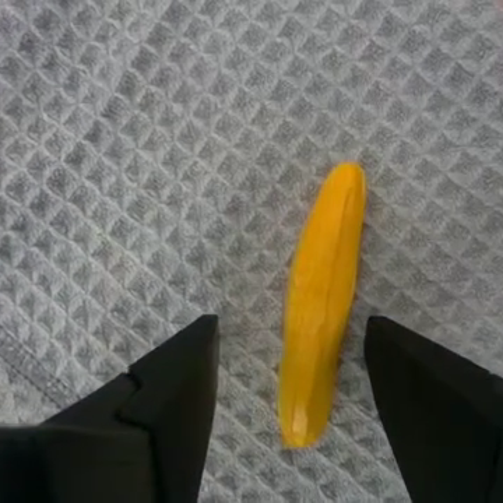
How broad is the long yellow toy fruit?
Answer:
1.5 centimeters
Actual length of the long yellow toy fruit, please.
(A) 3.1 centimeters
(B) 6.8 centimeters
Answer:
(B) 6.8 centimeters
